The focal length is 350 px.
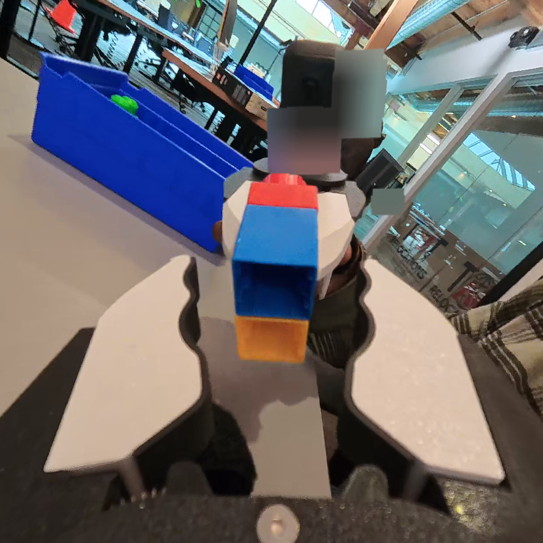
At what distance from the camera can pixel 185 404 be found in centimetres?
7.0

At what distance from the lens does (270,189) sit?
166 mm

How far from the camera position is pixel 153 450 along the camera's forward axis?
0.063 meters

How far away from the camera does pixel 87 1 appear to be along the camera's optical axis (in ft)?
9.411

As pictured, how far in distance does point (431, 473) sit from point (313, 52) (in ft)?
0.822

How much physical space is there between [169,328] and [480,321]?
1.321 feet

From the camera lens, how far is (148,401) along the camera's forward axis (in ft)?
0.232

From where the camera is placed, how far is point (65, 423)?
67 millimetres

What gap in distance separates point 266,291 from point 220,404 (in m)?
0.177

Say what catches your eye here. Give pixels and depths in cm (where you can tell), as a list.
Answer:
- green block [124,102]
- orange block [270,339]: 16.3 cm
- blue bin [116,147]: 44.4 cm
- red block [281,195]: 16.3 cm
- blue block [274,261]: 12.9 cm

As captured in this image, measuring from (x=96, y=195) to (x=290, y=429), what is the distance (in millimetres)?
356

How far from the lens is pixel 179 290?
0.104m

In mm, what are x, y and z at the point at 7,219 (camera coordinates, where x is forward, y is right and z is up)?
(319, -233, 45)

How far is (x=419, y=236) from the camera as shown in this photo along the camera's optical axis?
413.4 centimetres

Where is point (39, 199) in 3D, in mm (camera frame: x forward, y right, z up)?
(369, -236, 73)
